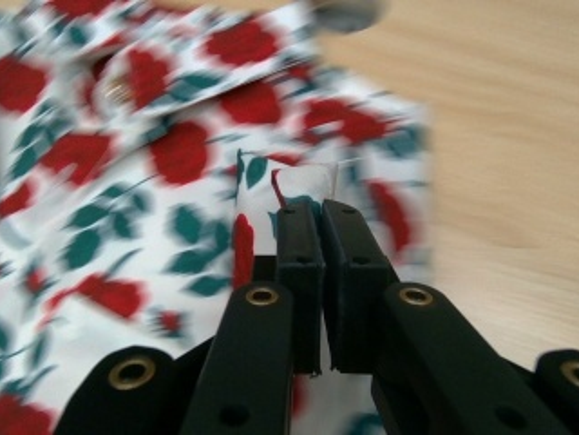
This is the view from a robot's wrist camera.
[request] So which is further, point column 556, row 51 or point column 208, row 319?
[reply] point column 556, row 51
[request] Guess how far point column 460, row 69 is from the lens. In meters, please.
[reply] roughly 0.201 m
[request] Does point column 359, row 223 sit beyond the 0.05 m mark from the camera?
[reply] yes
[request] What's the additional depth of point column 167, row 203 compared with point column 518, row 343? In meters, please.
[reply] roughly 0.025 m
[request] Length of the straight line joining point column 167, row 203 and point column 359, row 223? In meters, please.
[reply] roughly 0.096 m
